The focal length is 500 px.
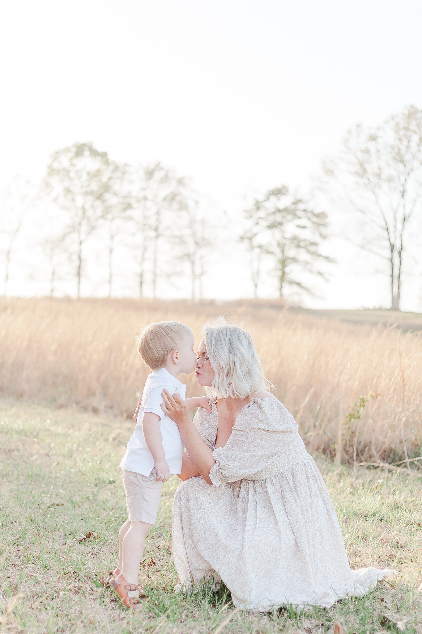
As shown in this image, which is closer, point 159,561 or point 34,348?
point 159,561

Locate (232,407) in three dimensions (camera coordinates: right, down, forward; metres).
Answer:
(0.09, 0.40, 2.21)

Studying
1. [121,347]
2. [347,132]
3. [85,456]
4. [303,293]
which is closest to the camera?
[85,456]

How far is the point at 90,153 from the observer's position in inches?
768

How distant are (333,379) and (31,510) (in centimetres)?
318

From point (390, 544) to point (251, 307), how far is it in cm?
1490

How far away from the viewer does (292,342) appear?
242 inches

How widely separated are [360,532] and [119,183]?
1884 centimetres

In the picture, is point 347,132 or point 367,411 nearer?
point 367,411

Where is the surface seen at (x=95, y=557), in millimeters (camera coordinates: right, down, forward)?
(-602, 1259, 2611)

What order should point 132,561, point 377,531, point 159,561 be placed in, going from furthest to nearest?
point 377,531, point 159,561, point 132,561

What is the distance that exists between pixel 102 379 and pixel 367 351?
11.2 feet

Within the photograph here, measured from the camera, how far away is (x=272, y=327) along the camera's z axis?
27.6 ft

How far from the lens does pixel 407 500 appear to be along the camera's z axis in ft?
12.0

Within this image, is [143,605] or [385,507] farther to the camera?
[385,507]

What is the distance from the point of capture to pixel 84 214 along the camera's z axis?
19625mm

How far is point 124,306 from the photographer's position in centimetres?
1508

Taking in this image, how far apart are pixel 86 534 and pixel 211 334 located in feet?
5.24

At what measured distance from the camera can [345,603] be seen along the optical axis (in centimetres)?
219

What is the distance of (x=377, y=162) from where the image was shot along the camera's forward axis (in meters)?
17.8

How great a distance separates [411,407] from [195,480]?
3214mm

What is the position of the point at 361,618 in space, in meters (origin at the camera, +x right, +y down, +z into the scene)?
(0.63, 1.25, 2.07)

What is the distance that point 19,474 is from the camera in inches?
151
